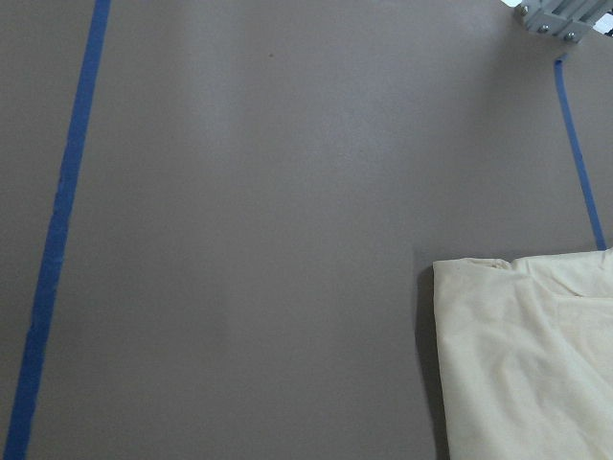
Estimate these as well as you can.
Distance of pixel (357, 24) relative to pixel (395, 249), in mm? Tell me briefly. -> Somewhere around 195 mm.
How far does pixel (444, 110) lie from the point of view of this shot, in mm? Tell me briefly. -> About 364 mm.
Give the depth of pixel (357, 24) relative to the camera. (in mm) Tell me briefly. -> 369 mm.
What's the range from the camera to pixel (228, 349), in mm? Tell me briefly. -> 253 mm.
How far does the camera sit from pixel (479, 261), in mm? Tell me briefly. -> 324 mm or so.
How far away from the viewer does pixel (395, 249) sit, in mm? Tell me briefly. -> 307 mm.
